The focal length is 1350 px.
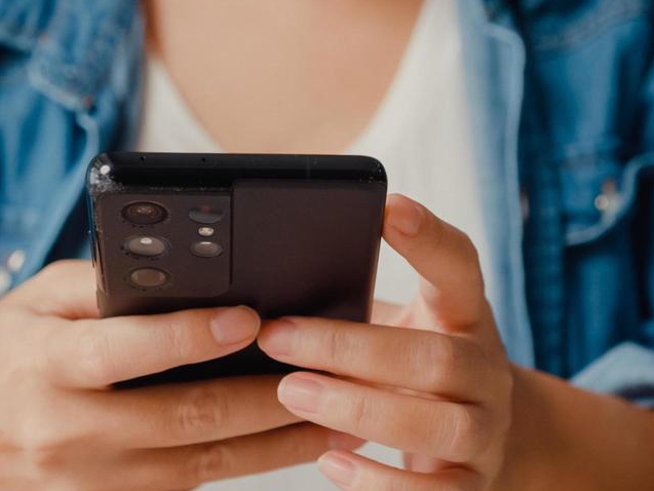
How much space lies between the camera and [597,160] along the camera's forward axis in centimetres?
93

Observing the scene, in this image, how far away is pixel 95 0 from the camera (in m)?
0.92

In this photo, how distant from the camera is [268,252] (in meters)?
0.47

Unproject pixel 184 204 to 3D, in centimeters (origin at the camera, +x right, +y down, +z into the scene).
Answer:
(-5, -1, 44)

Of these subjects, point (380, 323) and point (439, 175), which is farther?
point (439, 175)

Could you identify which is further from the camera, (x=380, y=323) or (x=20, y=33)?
(x=20, y=33)

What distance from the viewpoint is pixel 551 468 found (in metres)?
0.66

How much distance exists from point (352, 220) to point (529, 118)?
1.60ft

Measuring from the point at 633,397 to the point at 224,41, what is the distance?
382 mm

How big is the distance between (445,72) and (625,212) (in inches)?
6.1

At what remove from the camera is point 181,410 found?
0.53 meters

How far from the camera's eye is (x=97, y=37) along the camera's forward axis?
0.91 m

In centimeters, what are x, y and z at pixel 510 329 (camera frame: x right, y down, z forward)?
(12, 6, 90)

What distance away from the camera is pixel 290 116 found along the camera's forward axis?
929 millimetres

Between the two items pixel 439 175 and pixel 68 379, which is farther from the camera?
pixel 439 175

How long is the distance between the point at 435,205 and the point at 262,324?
44cm

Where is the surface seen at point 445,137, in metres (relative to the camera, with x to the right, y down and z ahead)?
(0.08, -0.07, 0.94)

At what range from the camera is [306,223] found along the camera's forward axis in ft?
1.52

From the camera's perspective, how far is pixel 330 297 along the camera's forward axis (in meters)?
0.51

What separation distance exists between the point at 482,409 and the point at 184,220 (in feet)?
0.55

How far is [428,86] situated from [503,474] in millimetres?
376
